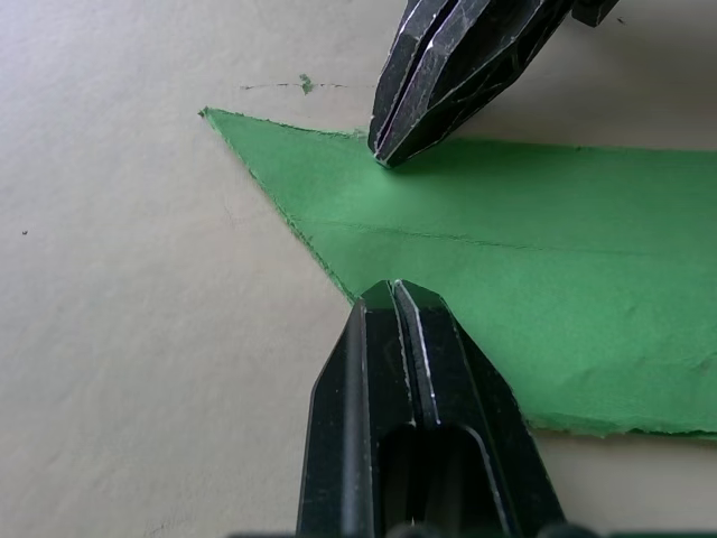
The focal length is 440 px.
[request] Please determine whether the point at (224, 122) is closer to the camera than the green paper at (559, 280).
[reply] no
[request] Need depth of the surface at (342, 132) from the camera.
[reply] 124 mm
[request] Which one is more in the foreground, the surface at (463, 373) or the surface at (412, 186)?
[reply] the surface at (463, 373)
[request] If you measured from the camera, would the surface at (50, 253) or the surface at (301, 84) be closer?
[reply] the surface at (50, 253)
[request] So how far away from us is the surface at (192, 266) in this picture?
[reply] 107 mm
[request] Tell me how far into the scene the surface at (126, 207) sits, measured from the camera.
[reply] 114 mm
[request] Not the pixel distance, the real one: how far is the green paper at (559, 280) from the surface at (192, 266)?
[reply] 88 mm
